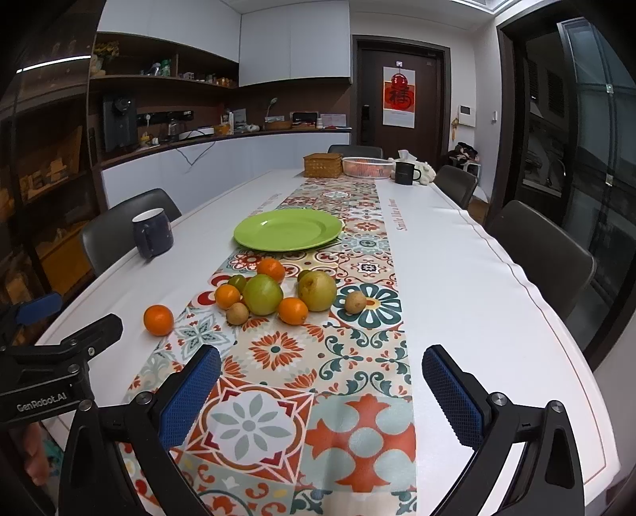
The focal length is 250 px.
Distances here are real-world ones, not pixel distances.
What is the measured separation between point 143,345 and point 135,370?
0.040 m

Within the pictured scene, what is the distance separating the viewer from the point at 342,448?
0.158 m

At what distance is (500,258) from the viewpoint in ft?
1.399

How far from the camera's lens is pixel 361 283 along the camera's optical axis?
350 millimetres

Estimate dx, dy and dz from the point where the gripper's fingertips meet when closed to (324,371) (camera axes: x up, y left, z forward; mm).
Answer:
(-59, -2, 96)

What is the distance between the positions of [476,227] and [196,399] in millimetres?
701

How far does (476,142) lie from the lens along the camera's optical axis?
5.786 ft

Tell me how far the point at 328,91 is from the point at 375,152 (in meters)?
1.081

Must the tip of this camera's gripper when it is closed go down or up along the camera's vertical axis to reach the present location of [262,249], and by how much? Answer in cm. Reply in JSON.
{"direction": "up", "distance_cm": 7.6}

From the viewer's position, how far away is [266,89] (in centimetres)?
184.9

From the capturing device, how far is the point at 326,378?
218mm

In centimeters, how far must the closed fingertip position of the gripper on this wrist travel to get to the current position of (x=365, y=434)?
10.9

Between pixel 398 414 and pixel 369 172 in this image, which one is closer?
pixel 398 414

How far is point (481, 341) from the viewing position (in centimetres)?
24.5

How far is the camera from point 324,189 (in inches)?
33.44

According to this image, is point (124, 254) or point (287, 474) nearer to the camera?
point (287, 474)

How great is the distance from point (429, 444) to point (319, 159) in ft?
3.508

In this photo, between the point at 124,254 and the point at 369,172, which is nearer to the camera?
the point at 124,254

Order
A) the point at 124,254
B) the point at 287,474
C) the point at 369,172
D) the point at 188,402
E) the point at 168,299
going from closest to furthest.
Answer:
the point at 188,402, the point at 287,474, the point at 168,299, the point at 124,254, the point at 369,172

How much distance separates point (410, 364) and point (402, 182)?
92.5 centimetres

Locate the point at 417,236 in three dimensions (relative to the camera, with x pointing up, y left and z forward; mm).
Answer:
(79, -208, 499)

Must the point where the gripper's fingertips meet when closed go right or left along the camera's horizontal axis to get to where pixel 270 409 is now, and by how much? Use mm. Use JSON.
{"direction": "left", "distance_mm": 46}

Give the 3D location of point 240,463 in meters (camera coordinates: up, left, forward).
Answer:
(-0.149, 0.064, 0.142)

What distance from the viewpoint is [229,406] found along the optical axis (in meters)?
0.188

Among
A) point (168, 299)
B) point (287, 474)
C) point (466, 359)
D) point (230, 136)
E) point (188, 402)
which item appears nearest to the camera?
point (188, 402)

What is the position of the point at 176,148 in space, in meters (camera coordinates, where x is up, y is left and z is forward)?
(0.704, 0.816, 1.069)

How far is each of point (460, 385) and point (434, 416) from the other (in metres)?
0.142
